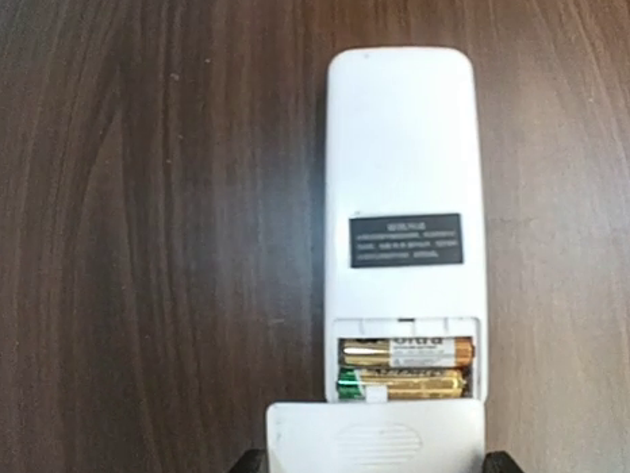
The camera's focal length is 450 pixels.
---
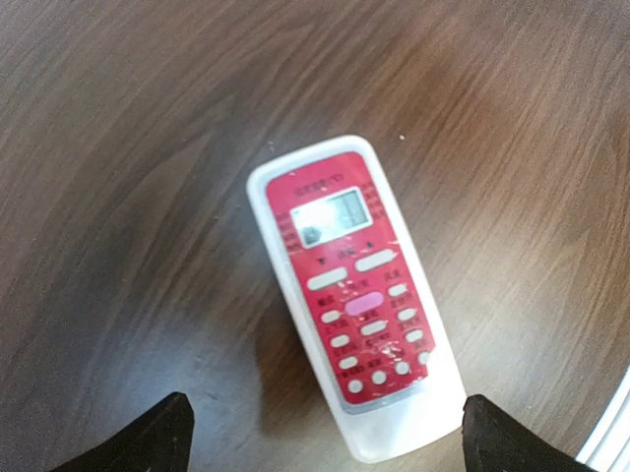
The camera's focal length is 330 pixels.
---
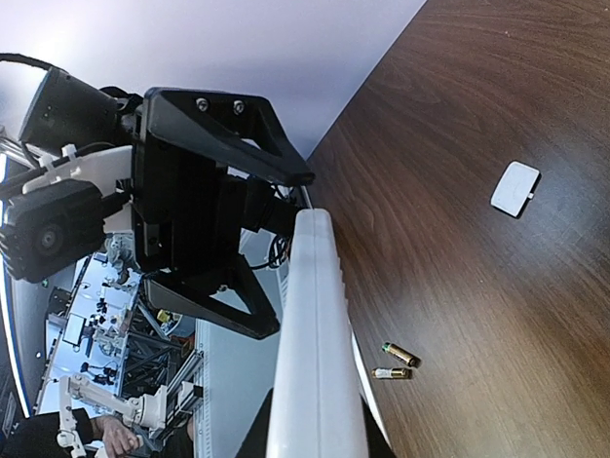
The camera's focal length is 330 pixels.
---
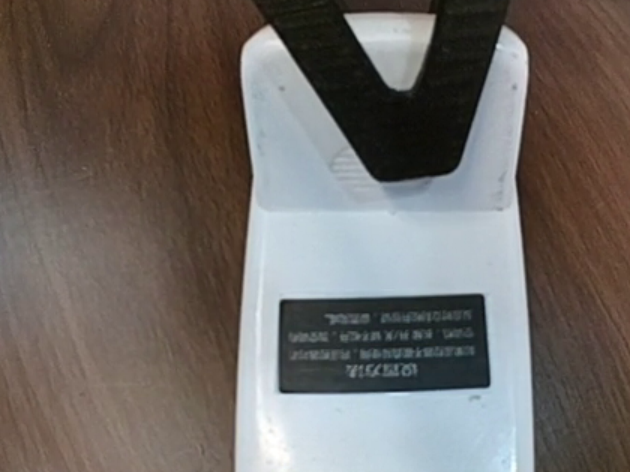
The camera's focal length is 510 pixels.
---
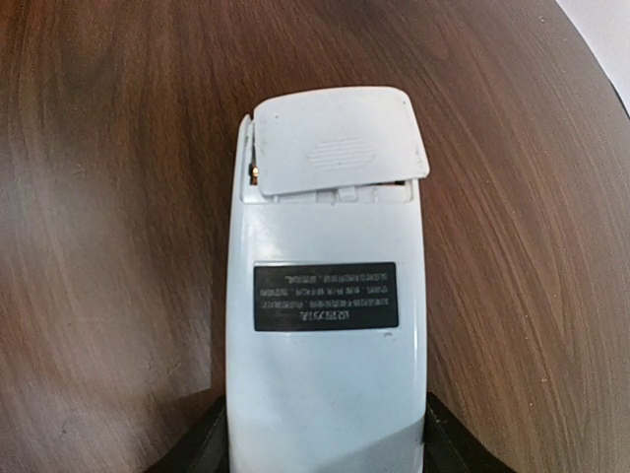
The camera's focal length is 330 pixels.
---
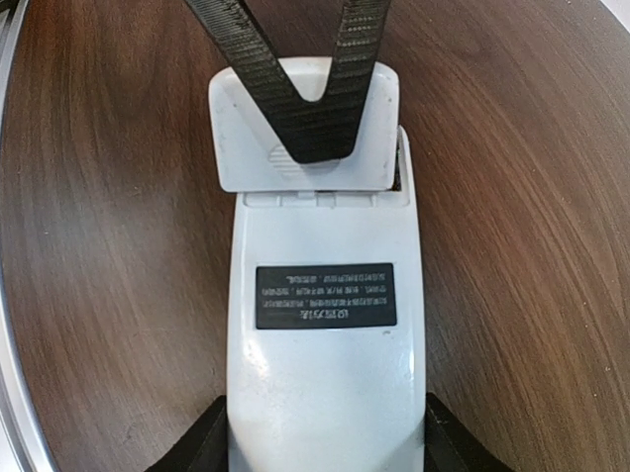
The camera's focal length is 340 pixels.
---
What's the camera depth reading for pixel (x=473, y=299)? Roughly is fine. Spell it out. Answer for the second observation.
fourteen centimetres
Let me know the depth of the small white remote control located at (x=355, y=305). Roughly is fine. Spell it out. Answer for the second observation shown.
twelve centimetres
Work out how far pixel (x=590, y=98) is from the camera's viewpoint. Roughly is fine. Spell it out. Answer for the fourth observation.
thirteen centimetres
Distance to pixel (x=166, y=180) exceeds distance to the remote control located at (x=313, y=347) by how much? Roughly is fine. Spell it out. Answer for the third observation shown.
nine centimetres
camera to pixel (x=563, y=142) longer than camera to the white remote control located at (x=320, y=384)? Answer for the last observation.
yes
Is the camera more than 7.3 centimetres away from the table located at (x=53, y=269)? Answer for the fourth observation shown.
yes
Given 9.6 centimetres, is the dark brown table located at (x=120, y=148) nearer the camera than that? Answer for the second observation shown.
no
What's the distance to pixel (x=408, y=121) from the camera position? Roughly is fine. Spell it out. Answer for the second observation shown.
fifteen centimetres
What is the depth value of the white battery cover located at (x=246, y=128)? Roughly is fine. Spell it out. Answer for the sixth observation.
eight centimetres
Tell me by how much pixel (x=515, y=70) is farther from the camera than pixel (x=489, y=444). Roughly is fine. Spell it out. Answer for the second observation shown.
eight centimetres
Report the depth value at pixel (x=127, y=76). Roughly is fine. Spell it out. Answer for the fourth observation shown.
thirteen centimetres
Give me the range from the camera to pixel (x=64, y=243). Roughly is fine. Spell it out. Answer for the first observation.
nineteen centimetres
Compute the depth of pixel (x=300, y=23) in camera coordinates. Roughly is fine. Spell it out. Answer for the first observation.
nineteen centimetres
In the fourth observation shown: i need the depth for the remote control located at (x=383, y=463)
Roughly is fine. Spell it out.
eight centimetres
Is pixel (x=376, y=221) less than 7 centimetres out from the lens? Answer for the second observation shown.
no
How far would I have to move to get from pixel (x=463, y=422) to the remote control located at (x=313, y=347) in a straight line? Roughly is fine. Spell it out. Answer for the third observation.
twenty-five centimetres
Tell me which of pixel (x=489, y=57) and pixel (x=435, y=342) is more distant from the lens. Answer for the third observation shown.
pixel (x=489, y=57)
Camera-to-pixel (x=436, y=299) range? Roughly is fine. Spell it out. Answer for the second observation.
fourteen centimetres
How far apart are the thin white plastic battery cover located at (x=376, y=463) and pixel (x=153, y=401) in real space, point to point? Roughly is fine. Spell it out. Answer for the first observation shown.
twelve centimetres
